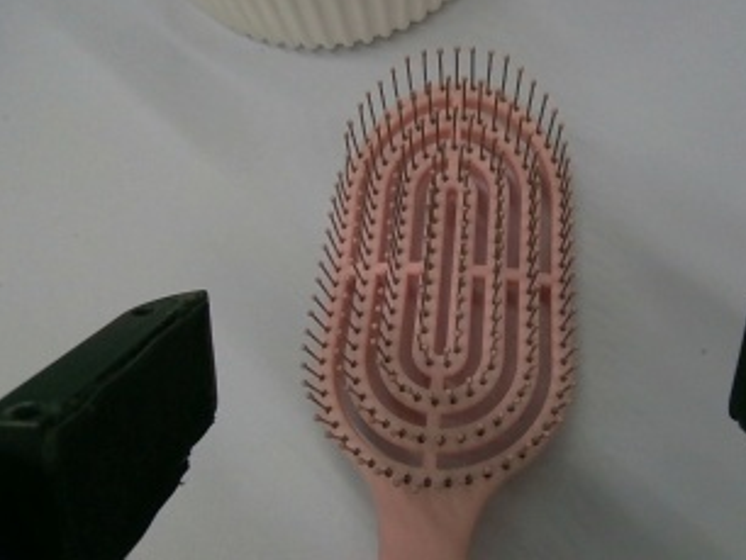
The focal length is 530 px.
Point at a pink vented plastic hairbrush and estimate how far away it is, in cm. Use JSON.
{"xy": [442, 376], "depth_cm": 13.6}
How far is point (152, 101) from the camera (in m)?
0.20
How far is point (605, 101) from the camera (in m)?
0.18
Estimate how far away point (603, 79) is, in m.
0.18
